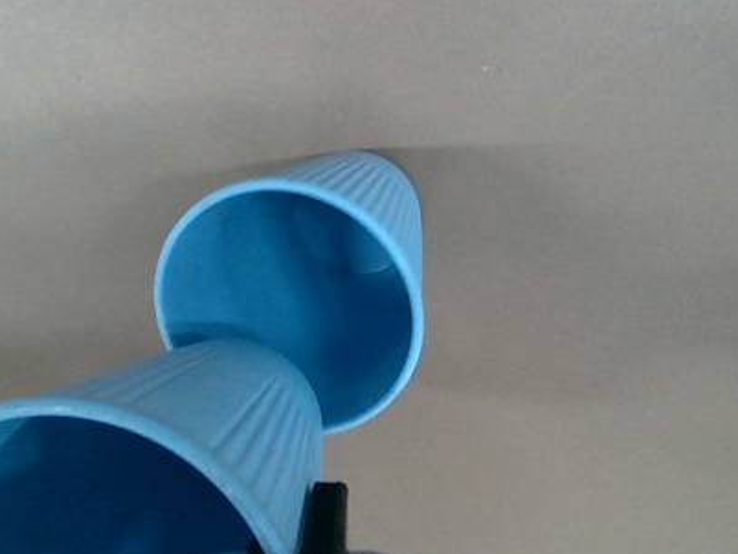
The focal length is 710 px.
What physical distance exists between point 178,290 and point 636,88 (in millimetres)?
189

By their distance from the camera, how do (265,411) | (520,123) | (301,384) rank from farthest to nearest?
(520,123), (301,384), (265,411)

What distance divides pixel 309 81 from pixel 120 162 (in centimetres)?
9.5

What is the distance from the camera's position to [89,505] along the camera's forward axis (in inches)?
7.28

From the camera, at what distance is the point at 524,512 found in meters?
0.354

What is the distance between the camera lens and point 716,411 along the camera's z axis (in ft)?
1.053

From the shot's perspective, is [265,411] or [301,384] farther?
[301,384]

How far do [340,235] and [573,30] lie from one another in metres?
0.123

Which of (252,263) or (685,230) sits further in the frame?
(685,230)

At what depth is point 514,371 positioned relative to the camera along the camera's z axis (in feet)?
1.074

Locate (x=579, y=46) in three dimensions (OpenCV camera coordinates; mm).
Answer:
(81, -89, 274)

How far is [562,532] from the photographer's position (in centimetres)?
35.6

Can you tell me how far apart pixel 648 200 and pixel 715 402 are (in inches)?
3.92

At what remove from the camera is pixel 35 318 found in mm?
351

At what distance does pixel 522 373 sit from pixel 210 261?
0.514 feet

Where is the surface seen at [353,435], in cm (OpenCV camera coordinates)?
(-0.8, 7.8, 35.1)

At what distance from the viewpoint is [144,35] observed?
0.964 ft

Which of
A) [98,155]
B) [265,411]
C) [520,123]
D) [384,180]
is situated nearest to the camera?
[265,411]

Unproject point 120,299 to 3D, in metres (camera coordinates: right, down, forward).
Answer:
(-0.121, 0.011, 0.341)

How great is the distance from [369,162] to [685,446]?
0.197 m

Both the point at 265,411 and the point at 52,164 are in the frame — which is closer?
the point at 265,411

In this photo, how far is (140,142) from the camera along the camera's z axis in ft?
1.021

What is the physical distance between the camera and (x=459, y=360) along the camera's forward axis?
1.080 ft
